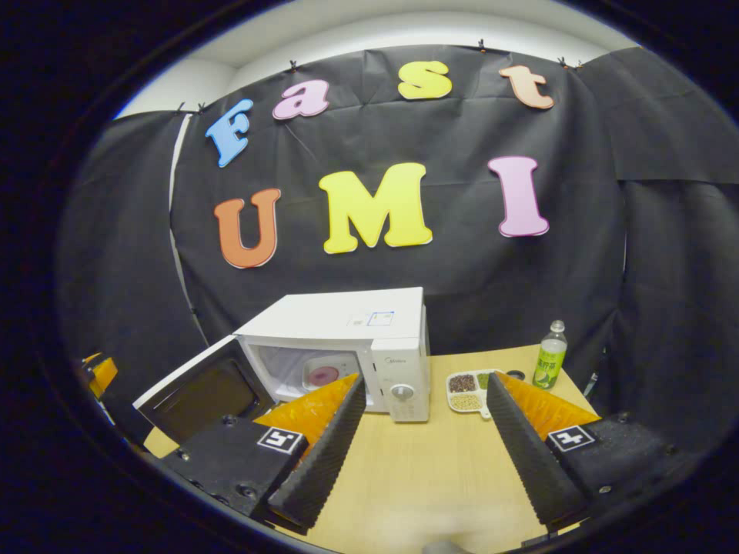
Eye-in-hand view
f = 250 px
The snack tray at (466, 391) is how far from the camera?
=> about 0.507 m
Point (295, 198) is how far from the camera?
=> about 0.778 m
Point (464, 125) is how far from the camera?
=> about 0.615 m
The bottle at (550, 356) is how far from the camera?
=> about 0.395 m
The microwave at (352, 338) is how far from the camera?
=> about 0.430 m
